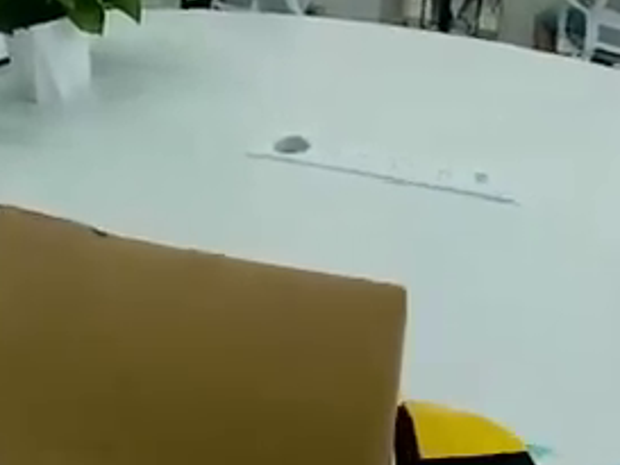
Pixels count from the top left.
hey which is further back, pixel column 294, row 110 or pixel column 373, row 1
Answer:
Measured from the camera, the farther of pixel column 294, row 110 and pixel column 373, row 1 is pixel column 373, row 1.
Work out how far pixel column 478, row 180 is from the camera's viewpoint.
Answer:
Judging by eye, pixel column 478, row 180 is 47.9 cm from the camera.
Estimate the distance from the camera to pixel column 534, row 343.
Answer:
From the lens, pixel column 534, row 343 is about 31.1 cm away.
what is distance of pixel column 194, row 32 to the camera
Answer:
Looking through the camera, pixel column 194, row 32 is about 91.8 cm away.
Which one is less deep in the scene, pixel column 205, row 146 or pixel column 189, row 57?
Answer:
Between pixel column 205, row 146 and pixel column 189, row 57, the lens is nearest to pixel column 205, row 146.
